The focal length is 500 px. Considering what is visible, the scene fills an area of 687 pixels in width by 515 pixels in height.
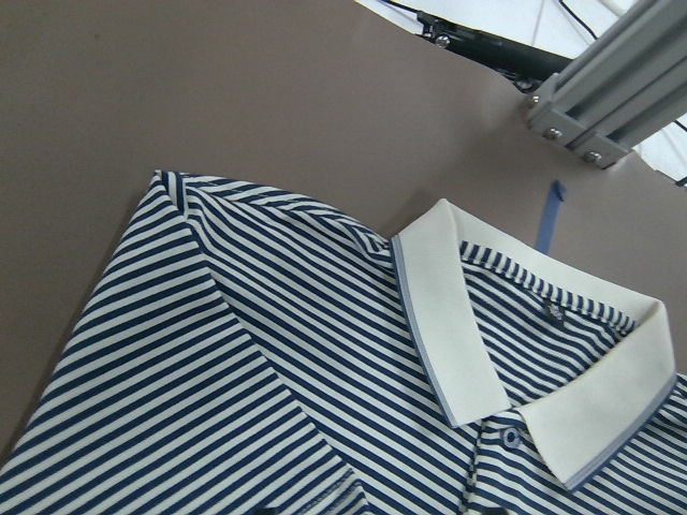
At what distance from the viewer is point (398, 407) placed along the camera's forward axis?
9.53 inches

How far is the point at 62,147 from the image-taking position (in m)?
0.236

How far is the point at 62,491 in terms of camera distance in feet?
0.617

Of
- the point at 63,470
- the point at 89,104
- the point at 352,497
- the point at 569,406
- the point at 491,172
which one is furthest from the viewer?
the point at 491,172

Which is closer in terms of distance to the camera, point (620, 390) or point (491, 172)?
point (620, 390)

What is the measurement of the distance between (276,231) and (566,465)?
0.190m

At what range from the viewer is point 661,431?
0.288 meters

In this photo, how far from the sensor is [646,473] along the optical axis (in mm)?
275

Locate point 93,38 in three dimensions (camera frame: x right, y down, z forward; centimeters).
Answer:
(-13.0, -11.6, 25.9)

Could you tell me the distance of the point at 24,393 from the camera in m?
0.200

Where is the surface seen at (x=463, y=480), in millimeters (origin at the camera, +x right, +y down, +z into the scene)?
(57, 105, 239)

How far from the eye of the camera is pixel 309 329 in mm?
239

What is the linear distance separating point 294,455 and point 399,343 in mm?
75

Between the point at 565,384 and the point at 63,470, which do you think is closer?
the point at 63,470

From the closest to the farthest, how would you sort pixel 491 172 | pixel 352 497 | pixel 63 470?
pixel 63 470 < pixel 352 497 < pixel 491 172

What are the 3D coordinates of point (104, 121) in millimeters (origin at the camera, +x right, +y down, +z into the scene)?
(-118, -69, 246)

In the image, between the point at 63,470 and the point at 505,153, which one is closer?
the point at 63,470

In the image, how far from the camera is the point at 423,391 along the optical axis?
249 millimetres

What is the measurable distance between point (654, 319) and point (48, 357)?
1.058 feet

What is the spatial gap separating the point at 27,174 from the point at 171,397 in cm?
12.2

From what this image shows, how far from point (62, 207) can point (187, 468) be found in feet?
0.422

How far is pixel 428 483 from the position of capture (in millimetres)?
234

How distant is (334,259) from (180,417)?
104 millimetres
